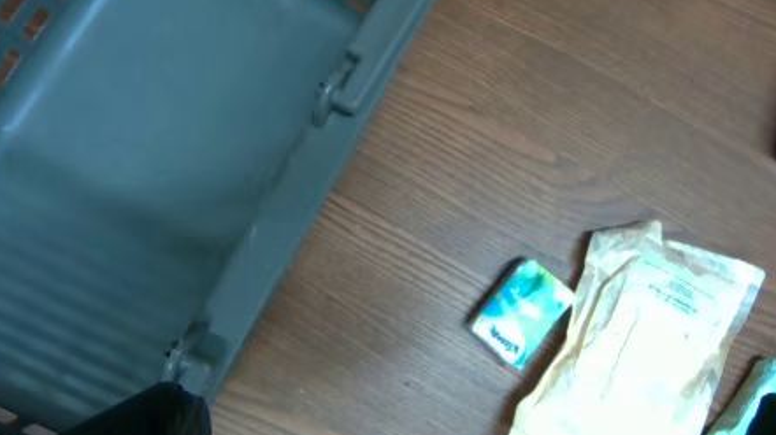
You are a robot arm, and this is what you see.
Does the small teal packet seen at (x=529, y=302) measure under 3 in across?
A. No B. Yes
B
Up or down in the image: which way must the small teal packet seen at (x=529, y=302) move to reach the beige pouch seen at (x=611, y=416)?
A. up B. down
B
